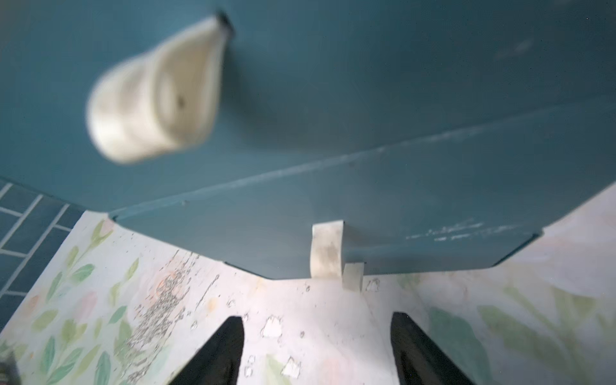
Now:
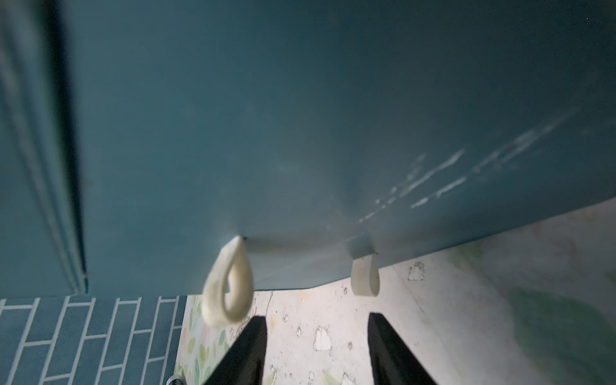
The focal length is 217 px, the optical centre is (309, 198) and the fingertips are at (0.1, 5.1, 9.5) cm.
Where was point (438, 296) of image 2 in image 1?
[385, 305]
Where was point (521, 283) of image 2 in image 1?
[437, 304]
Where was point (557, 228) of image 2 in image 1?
[461, 277]
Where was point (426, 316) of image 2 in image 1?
[374, 317]
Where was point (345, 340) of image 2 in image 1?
[297, 330]
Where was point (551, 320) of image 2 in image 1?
[448, 329]
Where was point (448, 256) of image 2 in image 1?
[397, 279]
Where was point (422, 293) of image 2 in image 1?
[374, 300]
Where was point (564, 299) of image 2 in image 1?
[456, 317]
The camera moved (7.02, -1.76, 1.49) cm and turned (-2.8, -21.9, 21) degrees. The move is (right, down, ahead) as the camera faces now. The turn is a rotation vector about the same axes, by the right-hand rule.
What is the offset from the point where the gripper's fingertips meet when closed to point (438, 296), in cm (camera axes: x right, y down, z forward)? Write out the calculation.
In image 1: (385, 305)
Lens distortion: small
Without the rotation = (385, 305) rotated by (2.8, 21.9, -21) degrees = (539, 260)
Parallax in x = 539 - 438 = 101 px
Pixels from centre = 539 - 309 = 230 px
Depth = (focal length * move right - pixels from centre * move ahead) / parallax = (217 * 7.02 - 230 * 1.49) / 101 = (1523.34 - 342.7) / 101 = 1180.64 / 101 = 11.7 cm
Right of the camera ≈ 7.0 cm
Down from the camera ≈ 5.0 cm
From the fingertips = (right, down, depth) - fingertips = (7.0, 5.0, 11.7) - (0.1, 5.1, 9.5) = (6.9, -0.1, 2.2) cm
Would the fingertips close on that exact spot? no
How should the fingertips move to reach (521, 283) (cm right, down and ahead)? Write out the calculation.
In image 1: (437, 304)
Lens distortion: small
Without the rotation = (437, 304) rotated by (2.8, 21.9, -21) degrees = (633, 242)
Parallax in x = 633 - 521 = 112 px
Pixels from centre = 633 - 309 = 324 px
Depth = (focal length * move right - pixels from centre * move ahead) / parallax = (217 * 7.02 - 324 * 1.49) / 112 = (1523.34 - 482.76) / 112 = 1040.58 / 112 = 9.3 cm
Right of the camera ≈ 9.1 cm
Down from the camera ≈ 3.4 cm
From the fingertips = (right, down, depth) - fingertips = (9.1, 3.4, 9.3) - (0.1, 5.1, 9.5) = (9.0, -1.7, -0.2) cm
Would the fingertips close on that exact spot? no
